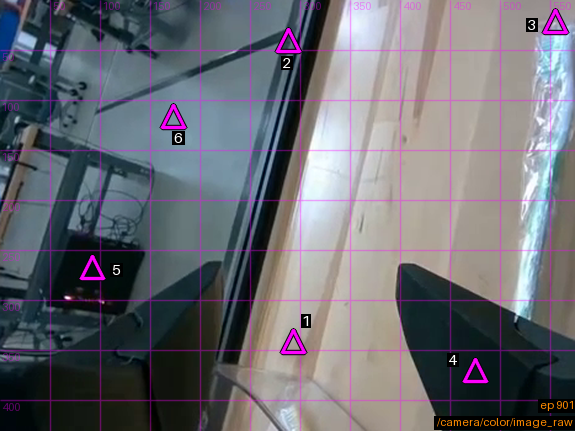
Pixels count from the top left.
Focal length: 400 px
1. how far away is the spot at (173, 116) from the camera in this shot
Along the camera's viewing axis, the spot at (173, 116) is 303 centimetres out.
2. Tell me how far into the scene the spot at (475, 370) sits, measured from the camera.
The z-distance from the camera to the spot at (475, 370) is 7 centimetres.
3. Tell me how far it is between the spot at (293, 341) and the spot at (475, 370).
Measured in 3D, the distance from the spot at (293, 341) to the spot at (475, 370) is 28 centimetres.
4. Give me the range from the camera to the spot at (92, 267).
The camera is separated from the spot at (92, 267) by 259 centimetres.
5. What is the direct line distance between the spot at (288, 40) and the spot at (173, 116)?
The straight-line distance between the spot at (288, 40) and the spot at (173, 116) is 128 centimetres.
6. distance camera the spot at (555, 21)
The image puts the spot at (555, 21) at a depth of 26 centimetres.
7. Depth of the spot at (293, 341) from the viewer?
From the lens, the spot at (293, 341) is about 34 centimetres away.
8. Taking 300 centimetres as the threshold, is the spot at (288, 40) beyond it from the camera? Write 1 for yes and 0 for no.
0
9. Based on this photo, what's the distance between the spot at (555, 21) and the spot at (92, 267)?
As the crow flies, the spot at (555, 21) to the spot at (92, 267) is 279 centimetres.
